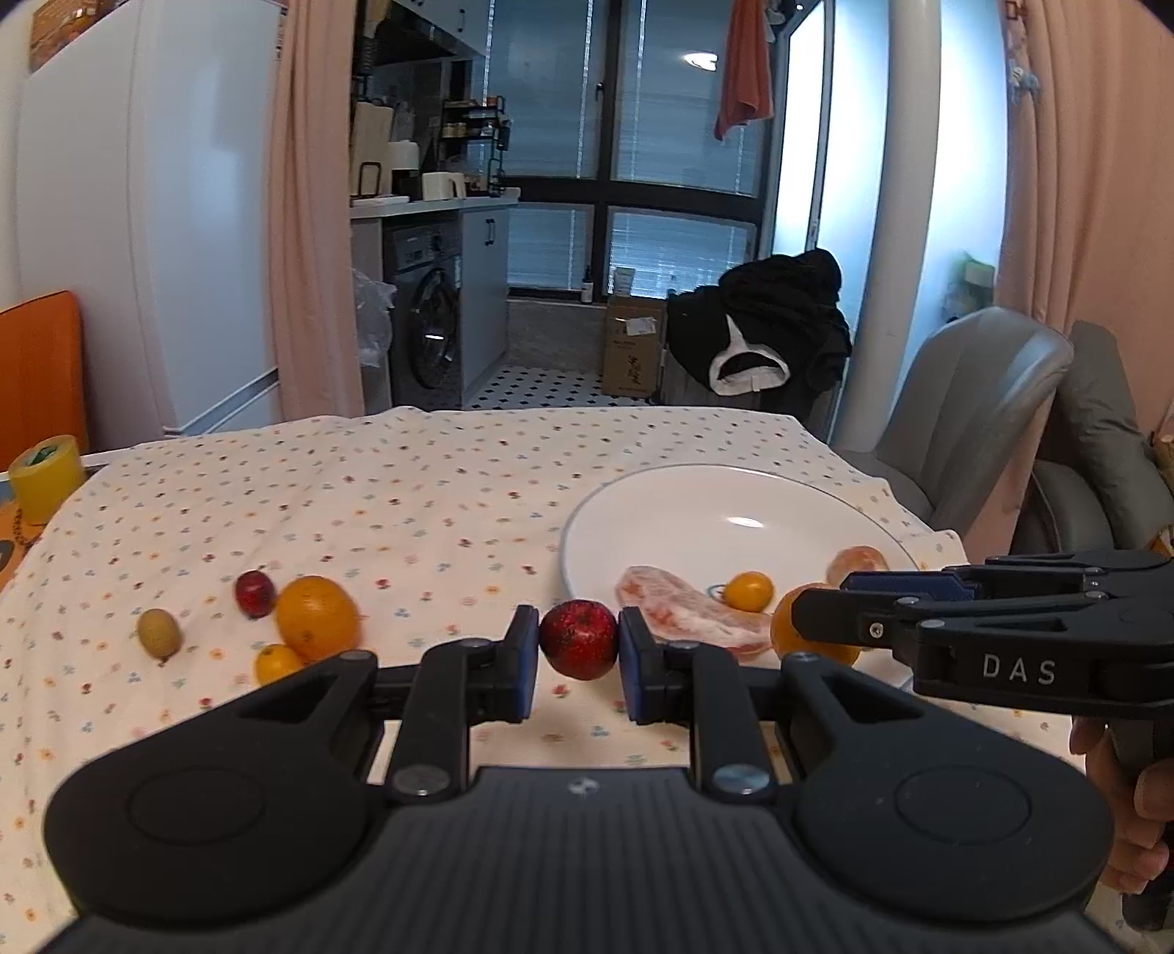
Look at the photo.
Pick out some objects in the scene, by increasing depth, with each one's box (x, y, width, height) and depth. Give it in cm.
- green olive: [136, 608, 47, 52], 21.6 cm
- white plate: [560, 465, 356, 146], 34.1 cm
- gray chair: [839, 307, 234, 227], 91.2 cm
- black jacket: [668, 249, 183, 171], 110.5 cm
- black washing machine: [383, 215, 80, 196], 163.3 cm
- cardboard box: [602, 295, 65, 103], 240.2 cm

